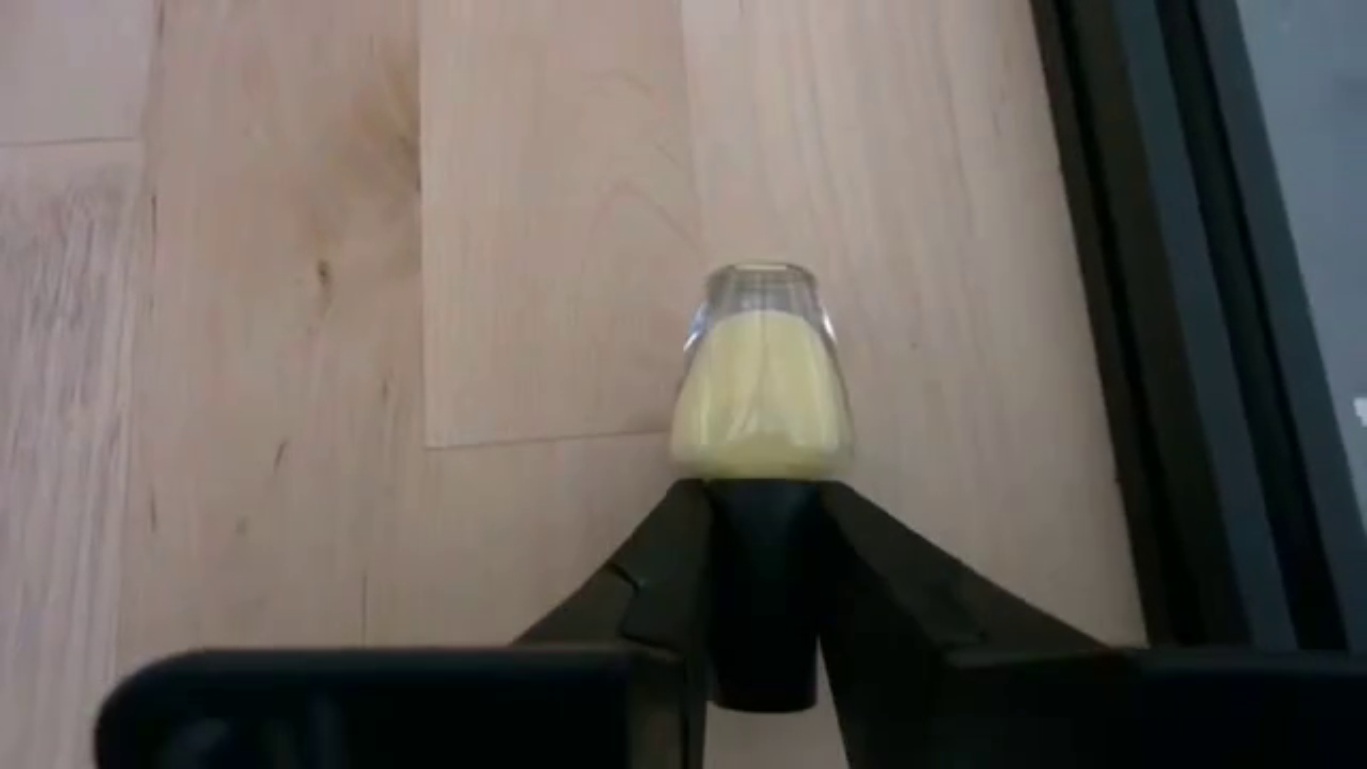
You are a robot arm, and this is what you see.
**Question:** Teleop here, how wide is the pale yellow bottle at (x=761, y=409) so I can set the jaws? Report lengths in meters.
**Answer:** 0.019 m

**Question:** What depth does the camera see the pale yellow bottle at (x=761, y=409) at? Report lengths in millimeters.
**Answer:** 87 mm

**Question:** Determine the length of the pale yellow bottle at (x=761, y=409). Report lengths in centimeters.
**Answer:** 2.8 cm

